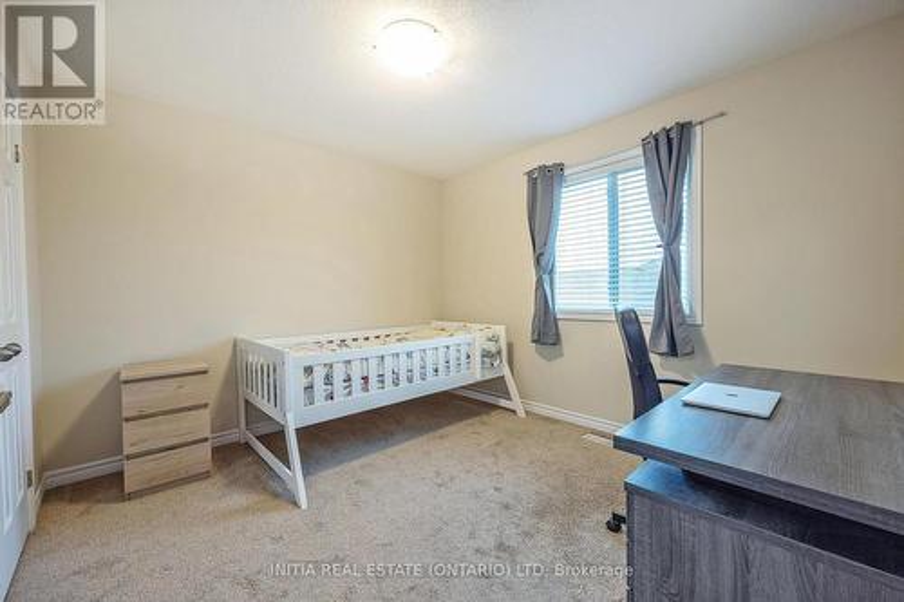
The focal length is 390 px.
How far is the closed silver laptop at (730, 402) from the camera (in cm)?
127.0
